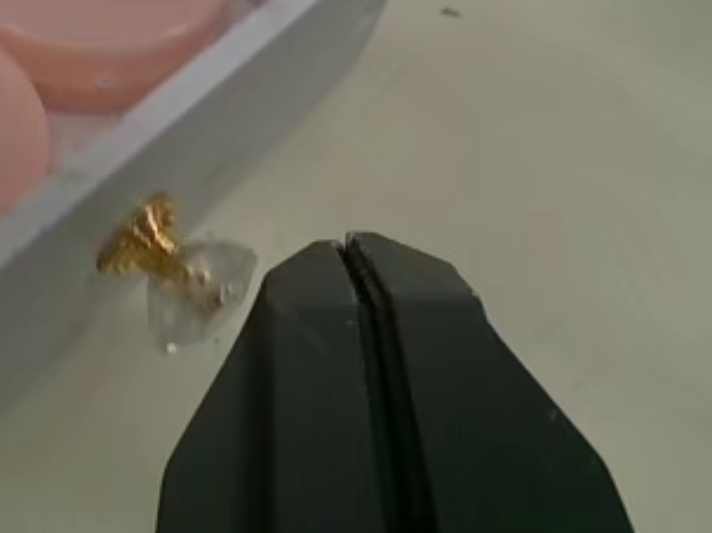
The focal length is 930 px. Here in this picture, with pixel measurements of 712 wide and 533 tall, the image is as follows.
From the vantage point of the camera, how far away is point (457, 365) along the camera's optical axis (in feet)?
0.235

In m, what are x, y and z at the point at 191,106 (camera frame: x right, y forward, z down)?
(-0.022, 0.119, -0.021)

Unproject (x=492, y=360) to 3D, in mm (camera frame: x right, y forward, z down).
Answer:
(10, 73, 7)

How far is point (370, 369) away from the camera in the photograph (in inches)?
2.85

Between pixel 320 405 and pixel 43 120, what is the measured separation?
0.087 m

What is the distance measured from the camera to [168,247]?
133 millimetres

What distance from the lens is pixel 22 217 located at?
0.103m

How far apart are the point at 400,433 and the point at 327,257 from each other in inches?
0.91

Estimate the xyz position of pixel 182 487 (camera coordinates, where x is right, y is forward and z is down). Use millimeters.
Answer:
(-12, 66, 15)

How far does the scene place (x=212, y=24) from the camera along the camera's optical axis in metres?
0.161

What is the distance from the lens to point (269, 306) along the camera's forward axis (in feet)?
0.249

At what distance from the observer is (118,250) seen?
0.131 metres

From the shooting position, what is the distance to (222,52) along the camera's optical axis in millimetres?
124

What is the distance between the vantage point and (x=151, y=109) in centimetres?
11.6
